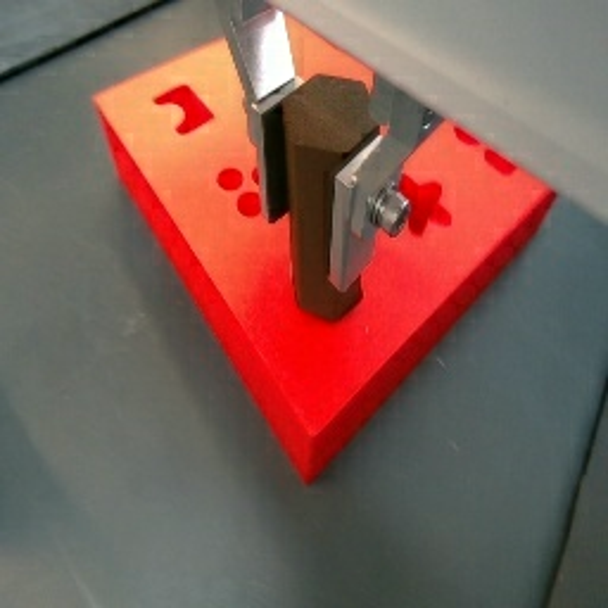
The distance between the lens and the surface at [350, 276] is 0.15 meters.
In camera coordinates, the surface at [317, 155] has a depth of 0.13 meters.
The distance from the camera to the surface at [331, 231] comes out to 0.15 meters.
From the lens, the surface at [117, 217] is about 0.27 meters away.
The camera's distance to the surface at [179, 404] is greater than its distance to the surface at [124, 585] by 0.04 meters.
